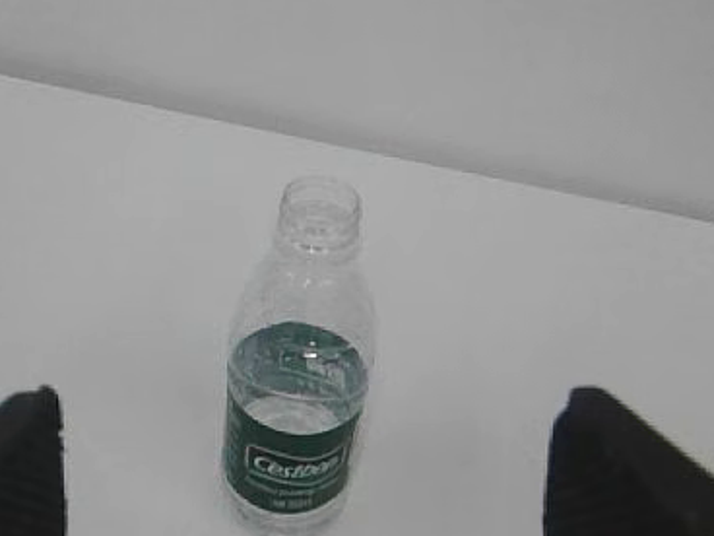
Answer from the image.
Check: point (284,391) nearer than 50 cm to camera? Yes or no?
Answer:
Yes
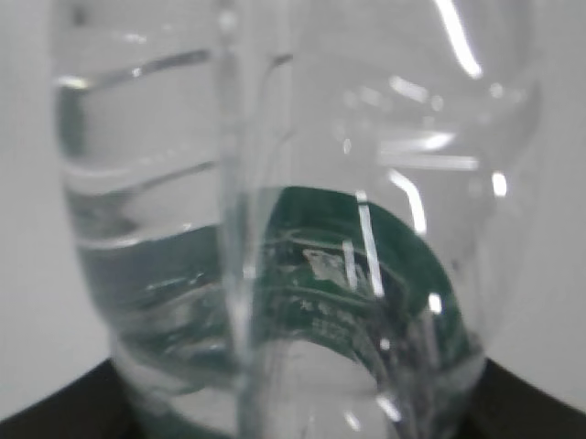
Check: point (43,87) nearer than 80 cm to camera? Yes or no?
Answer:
Yes
